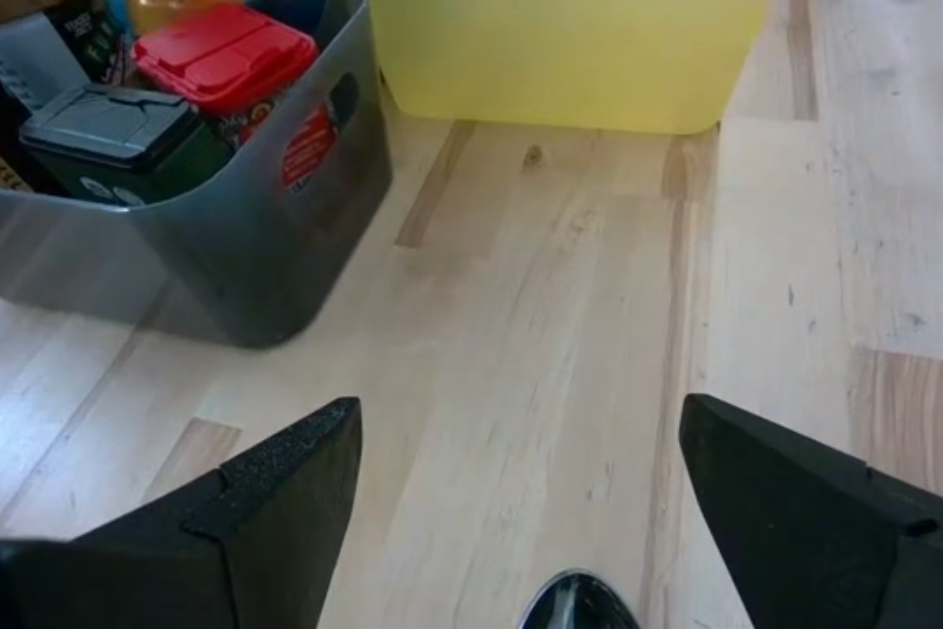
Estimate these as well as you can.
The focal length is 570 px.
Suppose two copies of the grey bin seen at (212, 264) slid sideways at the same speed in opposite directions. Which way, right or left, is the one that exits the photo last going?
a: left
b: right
b
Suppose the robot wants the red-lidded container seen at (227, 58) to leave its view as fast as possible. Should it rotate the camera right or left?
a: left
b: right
b
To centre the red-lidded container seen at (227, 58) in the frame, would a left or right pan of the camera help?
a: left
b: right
a
